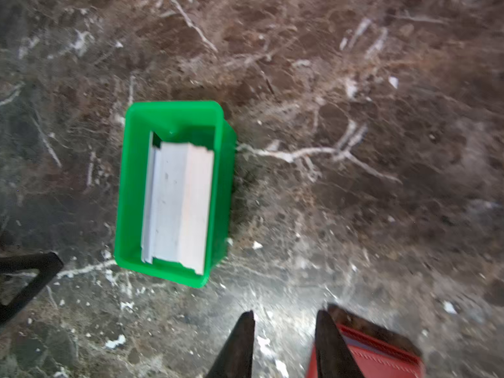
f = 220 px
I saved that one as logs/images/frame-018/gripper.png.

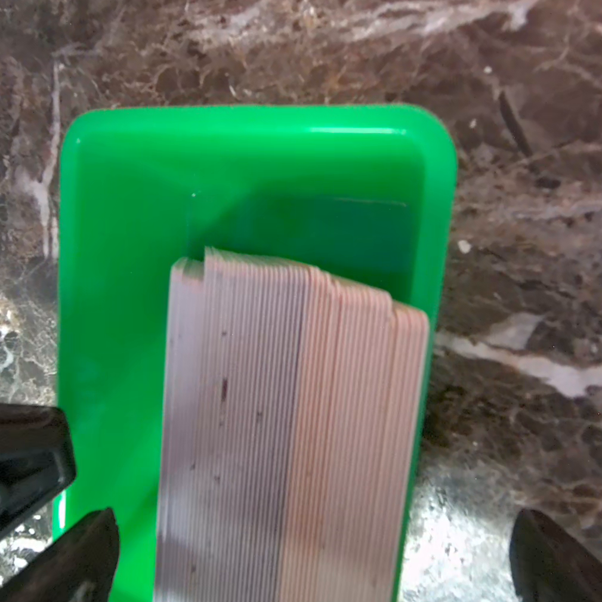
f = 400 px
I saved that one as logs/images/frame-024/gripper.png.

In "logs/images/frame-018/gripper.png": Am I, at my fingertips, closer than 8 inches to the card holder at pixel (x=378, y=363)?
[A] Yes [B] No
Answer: A
